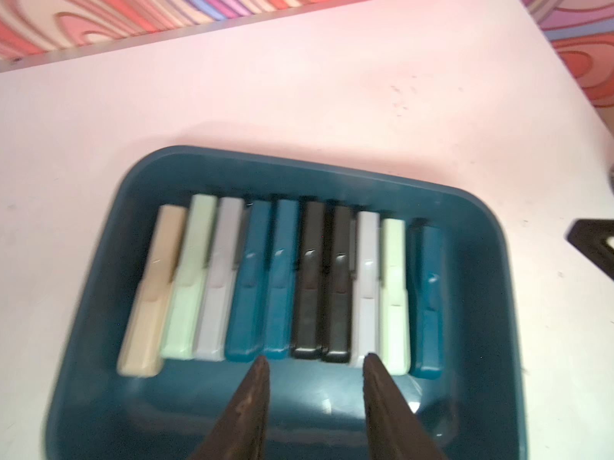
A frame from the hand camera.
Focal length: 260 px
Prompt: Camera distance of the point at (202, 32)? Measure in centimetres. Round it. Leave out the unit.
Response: 34

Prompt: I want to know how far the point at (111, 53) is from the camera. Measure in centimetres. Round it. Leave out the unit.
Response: 32

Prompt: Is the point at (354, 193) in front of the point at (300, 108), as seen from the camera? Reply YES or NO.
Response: YES

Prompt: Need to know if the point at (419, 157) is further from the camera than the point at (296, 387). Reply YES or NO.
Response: YES

